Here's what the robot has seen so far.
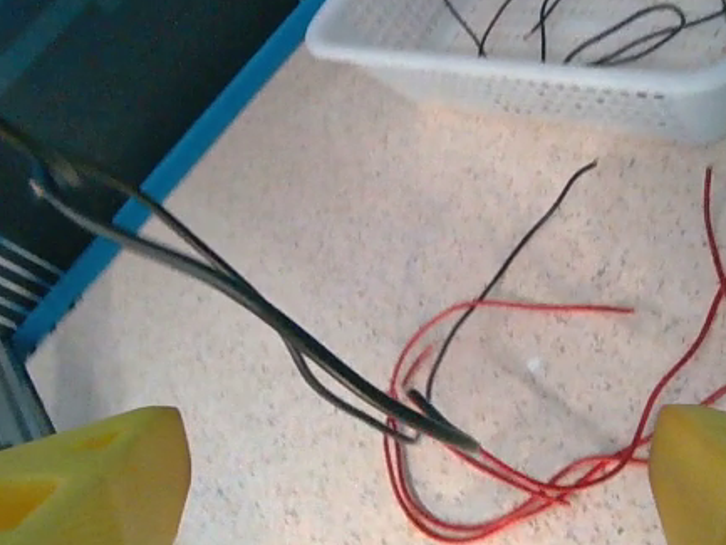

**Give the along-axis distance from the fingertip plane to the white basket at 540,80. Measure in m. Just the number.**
0.301

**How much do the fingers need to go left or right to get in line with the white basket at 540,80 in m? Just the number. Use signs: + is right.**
+0.073

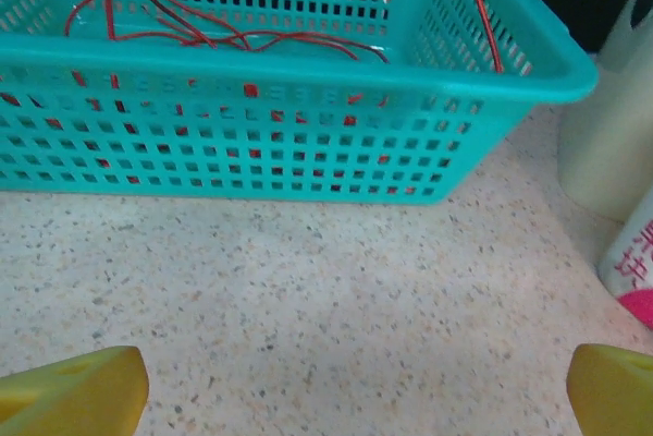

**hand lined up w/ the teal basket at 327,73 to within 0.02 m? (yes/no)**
No

